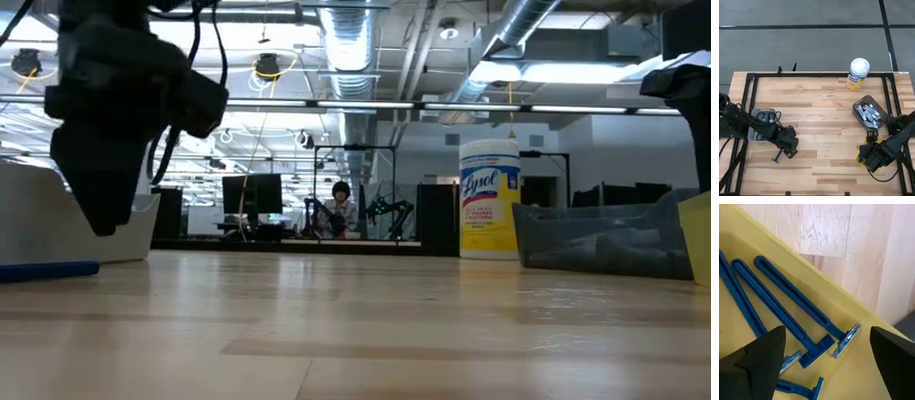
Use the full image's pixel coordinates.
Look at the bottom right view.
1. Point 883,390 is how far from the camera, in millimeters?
224 mm.
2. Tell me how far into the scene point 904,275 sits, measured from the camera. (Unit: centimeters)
19.2 cm.
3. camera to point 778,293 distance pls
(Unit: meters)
0.156 m.
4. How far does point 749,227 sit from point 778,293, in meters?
0.058 m.
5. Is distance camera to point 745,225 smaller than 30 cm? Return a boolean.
True
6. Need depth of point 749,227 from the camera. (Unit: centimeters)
13.7 cm.
